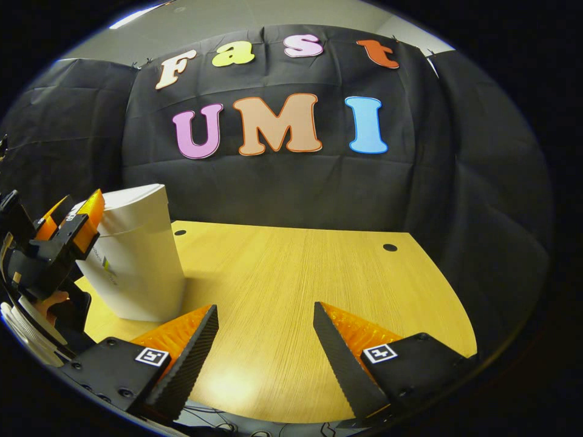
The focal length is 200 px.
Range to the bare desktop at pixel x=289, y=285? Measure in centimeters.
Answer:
46.2
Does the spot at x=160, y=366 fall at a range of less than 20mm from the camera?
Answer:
No.
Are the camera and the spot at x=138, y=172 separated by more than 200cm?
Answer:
No.
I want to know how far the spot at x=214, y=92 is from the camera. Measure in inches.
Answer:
28.5
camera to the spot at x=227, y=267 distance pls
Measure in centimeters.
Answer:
52.5
